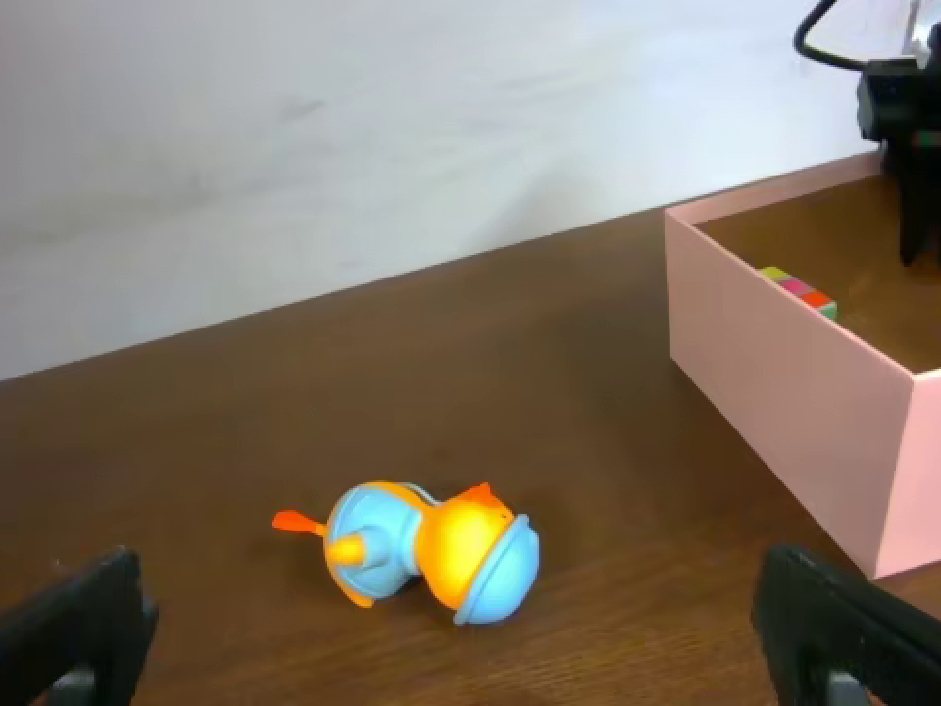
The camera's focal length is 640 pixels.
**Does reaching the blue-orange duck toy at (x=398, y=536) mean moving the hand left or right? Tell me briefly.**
Should be left.

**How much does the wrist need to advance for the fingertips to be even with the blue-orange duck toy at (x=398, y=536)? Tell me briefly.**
Approx. 14.3 cm.

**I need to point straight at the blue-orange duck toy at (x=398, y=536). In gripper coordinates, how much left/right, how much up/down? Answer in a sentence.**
You'd move 2.6 cm to the left and 12.0 cm down.

